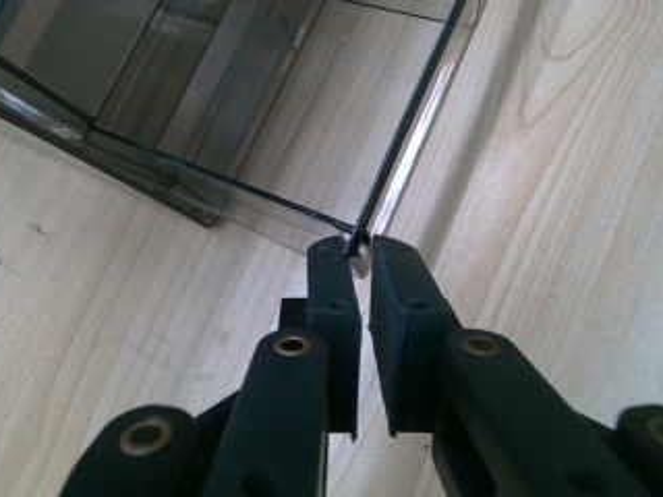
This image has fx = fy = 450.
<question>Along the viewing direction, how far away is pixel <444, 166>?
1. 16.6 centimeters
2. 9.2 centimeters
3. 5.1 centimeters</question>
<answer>1</answer>
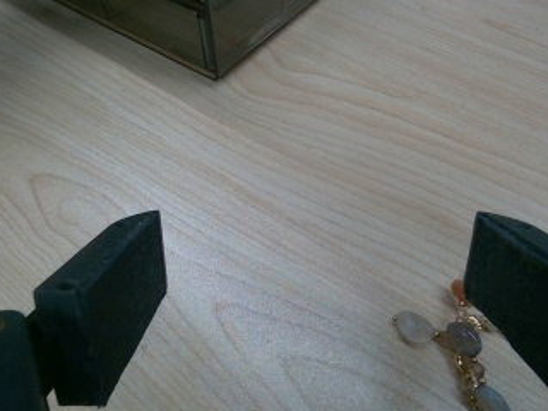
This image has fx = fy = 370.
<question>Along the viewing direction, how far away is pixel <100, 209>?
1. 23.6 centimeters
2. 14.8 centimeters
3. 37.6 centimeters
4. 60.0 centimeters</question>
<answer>2</answer>
